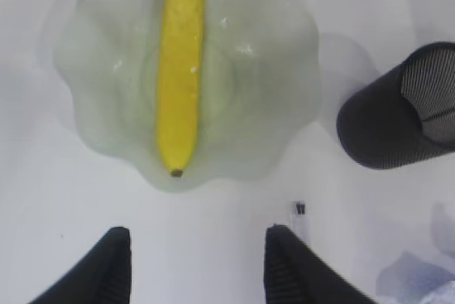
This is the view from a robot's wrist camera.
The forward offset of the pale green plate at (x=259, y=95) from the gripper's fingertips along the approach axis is 0.265m.
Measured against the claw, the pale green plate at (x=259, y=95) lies right.
